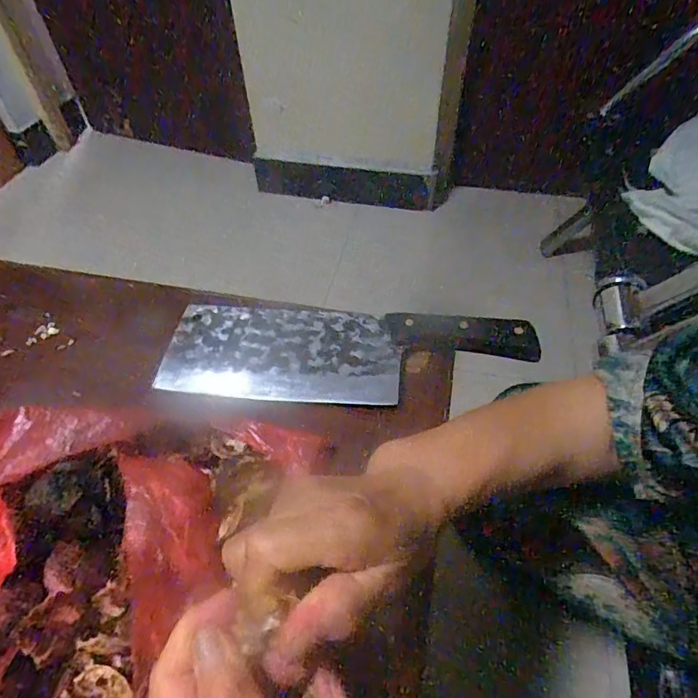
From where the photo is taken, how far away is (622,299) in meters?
0.664

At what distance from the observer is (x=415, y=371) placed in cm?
37.9

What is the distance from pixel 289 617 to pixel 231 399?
20.3 cm

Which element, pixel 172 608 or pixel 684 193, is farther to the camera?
pixel 684 193

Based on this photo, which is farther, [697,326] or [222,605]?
[697,326]

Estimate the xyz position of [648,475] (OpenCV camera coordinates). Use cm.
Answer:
(20.0, 8.4, 31.0)

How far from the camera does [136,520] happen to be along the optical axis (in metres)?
0.265

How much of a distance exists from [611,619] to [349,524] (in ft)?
1.210

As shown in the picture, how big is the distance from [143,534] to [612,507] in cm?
34.0

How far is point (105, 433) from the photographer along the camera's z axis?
30.5 cm

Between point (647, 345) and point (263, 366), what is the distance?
0.480 meters

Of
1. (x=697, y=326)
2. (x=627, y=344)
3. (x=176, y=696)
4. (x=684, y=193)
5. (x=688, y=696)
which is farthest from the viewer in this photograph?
(x=684, y=193)

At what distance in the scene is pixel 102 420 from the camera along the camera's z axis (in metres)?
0.308

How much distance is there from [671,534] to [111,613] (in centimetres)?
38.7

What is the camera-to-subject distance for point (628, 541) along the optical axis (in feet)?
1.203

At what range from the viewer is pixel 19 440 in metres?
0.287

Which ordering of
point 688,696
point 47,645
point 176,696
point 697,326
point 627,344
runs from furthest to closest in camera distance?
point 627,344 → point 688,696 → point 697,326 → point 47,645 → point 176,696

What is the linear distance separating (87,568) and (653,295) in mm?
668

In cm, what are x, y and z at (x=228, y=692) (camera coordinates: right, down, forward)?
(-4.5, 12.9, 17.4)

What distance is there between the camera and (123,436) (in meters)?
0.309

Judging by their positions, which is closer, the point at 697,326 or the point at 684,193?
the point at 697,326

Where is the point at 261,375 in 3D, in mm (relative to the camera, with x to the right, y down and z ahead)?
(-72, 21, 378)

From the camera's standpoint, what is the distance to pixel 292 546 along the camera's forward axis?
0.651ft
